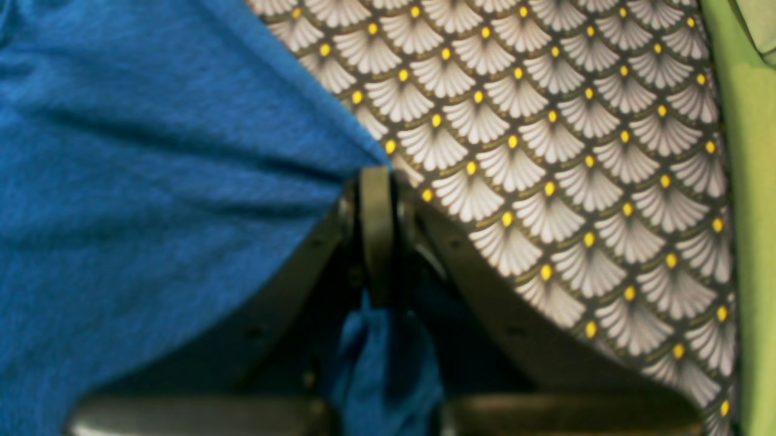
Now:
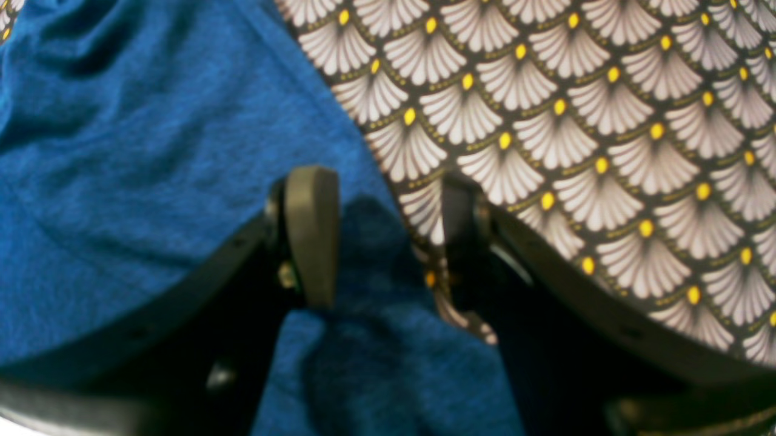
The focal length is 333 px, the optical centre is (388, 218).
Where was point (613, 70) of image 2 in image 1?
[518, 70]
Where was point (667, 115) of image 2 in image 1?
[558, 105]
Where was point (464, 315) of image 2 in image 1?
hidden
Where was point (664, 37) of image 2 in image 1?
[554, 48]
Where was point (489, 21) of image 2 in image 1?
[418, 29]
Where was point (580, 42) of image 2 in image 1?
[492, 49]
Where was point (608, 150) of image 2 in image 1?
[516, 131]
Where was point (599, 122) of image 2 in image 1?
[508, 109]
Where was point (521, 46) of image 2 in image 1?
[444, 49]
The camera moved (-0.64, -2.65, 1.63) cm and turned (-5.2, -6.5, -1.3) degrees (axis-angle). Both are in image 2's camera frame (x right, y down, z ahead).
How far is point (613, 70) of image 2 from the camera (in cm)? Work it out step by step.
In image 1: (518, 70)
Lens distortion: small
Without the rotation = (518, 70) rotated by (5.2, 6.5, 1.3) degrees = (576, 26)
Disparity in y = 26 − 70 = -44 px
Pixels from centre = 26 − 218 = -192 px
Depth = (focal length × move down − pixels from centre × move ahead) ÷ disparity = (333 × (-2.65) − (-192) × 1.63) ÷ (-44) = (-882.45 − (-312.96)) ÷ (-44) = -569.49 ÷ (-44) = 12.9 cm
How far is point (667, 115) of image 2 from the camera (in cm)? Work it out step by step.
In image 1: (558, 105)
Lens distortion: small
Without the rotation = (558, 105) rotated by (5.2, 6.5, 1.3) degrees = (620, 65)
Disparity in y = 65 − 115 = -50 px
Pixels from centre = 65 − 218 = -153 px
Depth = (focal length × move down − pixels from centre × move ahead) ÷ disparity = (333 × (-2.65) − (-153) × 1.63) ÷ (-50) = (-882.45 − (-249.39)) ÷ (-50) = -633.06 ÷ (-50) = 12.7 cm
